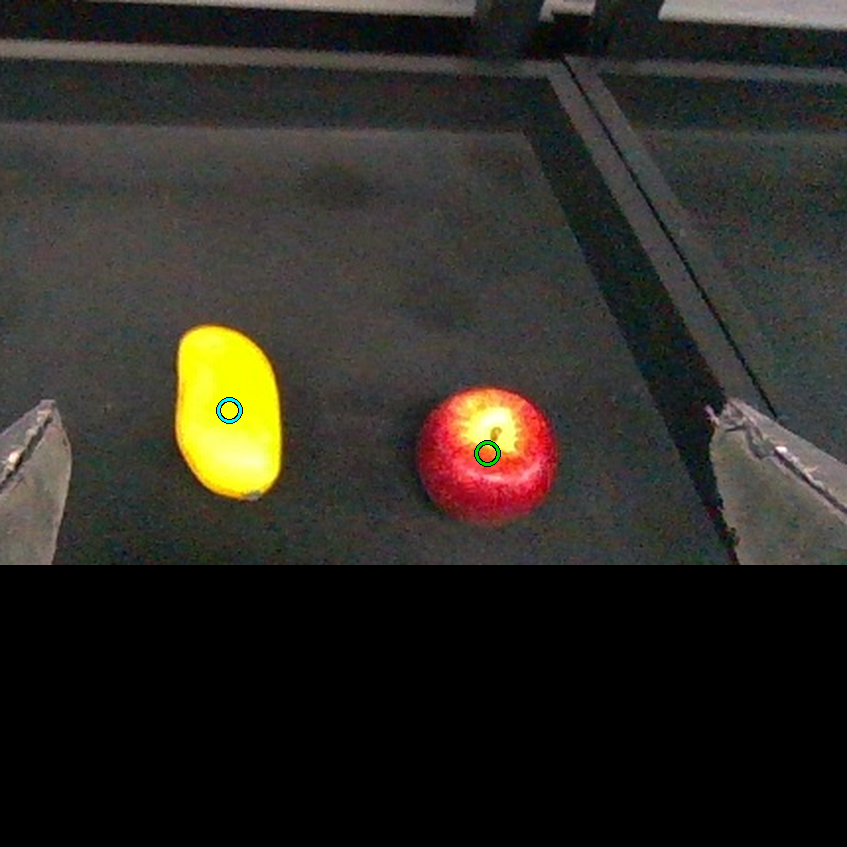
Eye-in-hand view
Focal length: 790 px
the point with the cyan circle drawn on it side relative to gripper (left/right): Left.
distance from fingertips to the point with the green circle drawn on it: 369mm.
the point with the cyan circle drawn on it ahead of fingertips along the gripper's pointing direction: 272mm.
